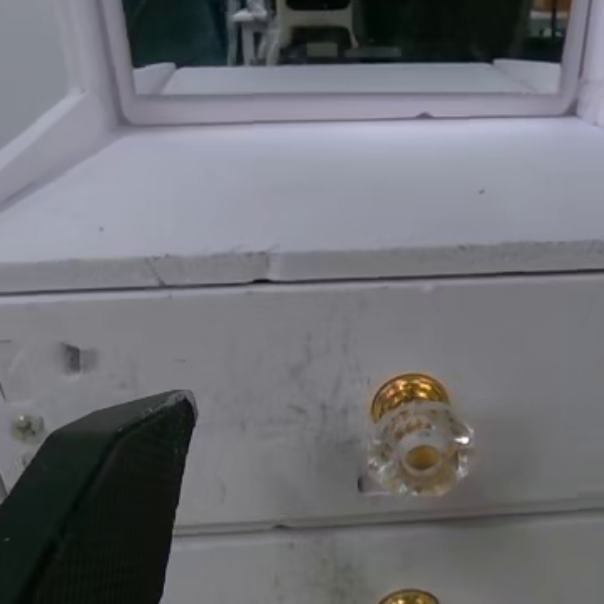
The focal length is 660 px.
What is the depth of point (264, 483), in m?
0.13
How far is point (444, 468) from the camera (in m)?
0.12
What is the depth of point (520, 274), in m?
0.12
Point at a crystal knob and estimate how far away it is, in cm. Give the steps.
Pixel: (422, 442)
Endpoints: (420, 375), (420, 495)
Apparent span = 495 - 375 = 120 px
Actual span ≈ 2.3 cm
Distance from the camera = focal length × actual span / apparent span = 660 × 2.3 / 120 = 12.6 cm
